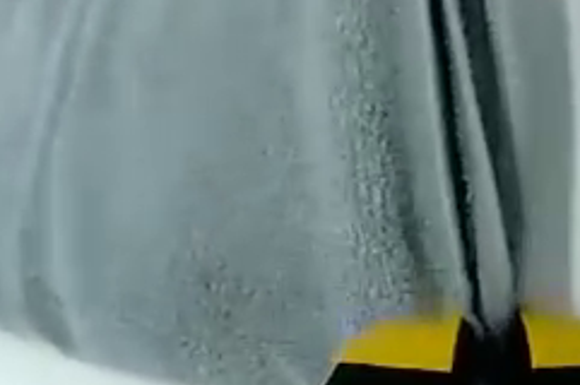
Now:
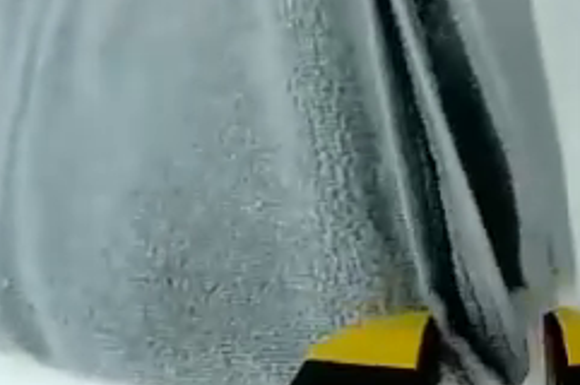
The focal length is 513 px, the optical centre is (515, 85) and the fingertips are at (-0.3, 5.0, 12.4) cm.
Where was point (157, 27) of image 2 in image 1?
[203, 34]
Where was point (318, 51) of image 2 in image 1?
[364, 74]
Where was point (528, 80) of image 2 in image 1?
[559, 101]
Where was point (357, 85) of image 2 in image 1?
[398, 109]
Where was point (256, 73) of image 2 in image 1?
[300, 90]
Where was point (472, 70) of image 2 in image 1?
[509, 92]
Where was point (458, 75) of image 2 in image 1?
[500, 105]
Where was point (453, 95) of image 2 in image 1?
[495, 123]
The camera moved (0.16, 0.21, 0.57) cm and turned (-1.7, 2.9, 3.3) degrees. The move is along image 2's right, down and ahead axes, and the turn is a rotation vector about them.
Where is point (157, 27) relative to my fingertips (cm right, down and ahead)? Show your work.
Same point in image 1: (203, 34)
Lens distortion: too large to triangulate
Estimated depth ≈ 15.9 cm
Right of the camera ≈ -13.6 cm
Down from the camera ≈ -2.2 cm
Offset = (right, down, depth) - fingertips = (-13.6, -2.2, 15.9) - (-0.3, 5.0, 12.4) = (-13.3, -7.2, 3.5) cm
If I closed now, would that point be between the fingertips? no
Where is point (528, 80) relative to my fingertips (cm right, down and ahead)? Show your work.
Same point in image 1: (559, 101)
Lens distortion: small
Corrected for the turn = (559, 101) rotated by (1.7, -2.9, -3.3) degrees = (533, 84)
Shift in x = 533 - 528 = 5 px, too small to triangulate
Estimated depth ≈ 15.3 cm
Right of the camera = (x - centre x) × depth / focal length = (528 - 515) × 15.3 / 513 = 0.4 cm
Down from the camera = (y - centre y) × depth / focal length = (80 - 85) × 15.3 / 513 = -0.1 cm
Offset = (right, down, depth) - fingertips = (0.4, -0.1, 15.3) - (-0.3, 5.0, 12.4) = (0.7, -5.1, 2.9) cm
If I closed now, would that point be between the fingertips? no
